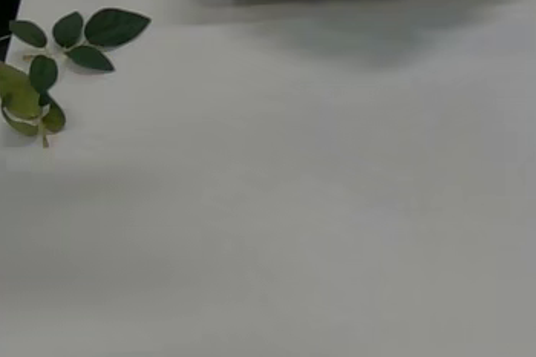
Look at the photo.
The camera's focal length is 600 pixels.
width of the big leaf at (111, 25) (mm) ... 67
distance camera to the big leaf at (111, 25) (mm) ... 675
